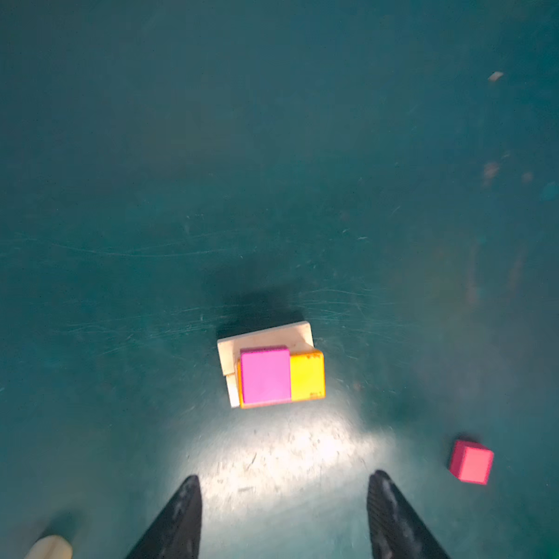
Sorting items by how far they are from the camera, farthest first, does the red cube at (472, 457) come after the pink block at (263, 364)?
no
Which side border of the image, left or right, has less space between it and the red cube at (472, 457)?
right
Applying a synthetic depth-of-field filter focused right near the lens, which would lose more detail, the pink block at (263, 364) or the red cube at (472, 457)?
the red cube
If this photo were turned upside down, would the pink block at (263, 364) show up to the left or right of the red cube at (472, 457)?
right
